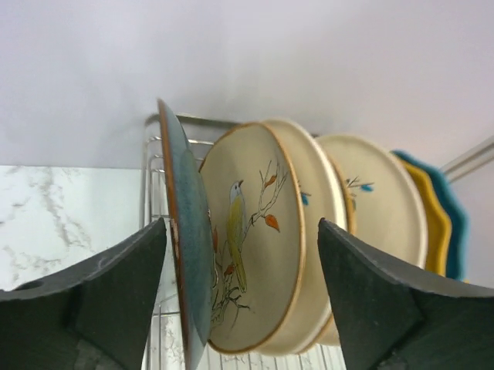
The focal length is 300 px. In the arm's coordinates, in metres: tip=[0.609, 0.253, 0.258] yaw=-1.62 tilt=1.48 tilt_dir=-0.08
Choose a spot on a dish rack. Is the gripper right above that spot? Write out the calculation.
Dish rack: at (164, 354)
Going straight down, the gripper lands at: (172, 319)
Offset right in the image ≈ -0.004 m
Offset up in the image ≈ -0.033 m
Image right, in the arm's axes = (cos(yaw), sin(yaw)) = (cos(-1.62), sin(-1.62)) = (-0.049, -0.999)
Image up, in the arm's axes = (-sin(yaw), cos(yaw)) = (0.999, -0.049)
Move = offset right × image right + offset up × image up = -0.004 × (-0.049, -0.999) + (-0.033) × (0.999, -0.049) = (-0.033, 0.006) m
Goal = tip + move = (0.609, 0.253) + (-0.033, 0.006) = (0.576, 0.259) m
Distance to move = √((-0.033)² + 0.006²) = 0.034 m
Lined up (within 0.02 m)? 0.034 ≥ 0.02, so no
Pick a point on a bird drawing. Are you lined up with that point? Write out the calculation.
Bird drawing: at (237, 217)
Going straight down, the gripper lands at: (172, 319)
Offset right in the image ≈ 0.034 m
Offset up in the image ≈ 0.071 m
Image right, in the arm's axes = (cos(yaw), sin(yaw)) = (cos(-1.62), sin(-1.62)) = (-0.049, -0.999)
Image up, in the arm's axes = (-sin(yaw), cos(yaw)) = (0.999, -0.049)
Move = offset right × image right + offset up × image up = 0.034 × (-0.049, -0.999) + 0.071 × (0.999, -0.049) = (0.069, -0.037) m
Goal = tip + move = (0.609, 0.253) + (0.069, -0.037) = (0.678, 0.216) m
Distance to move = √(0.069² + (-0.037)²) = 0.078 m
Lined up (within 0.02 m)? 0.078 ≥ 0.02, so no
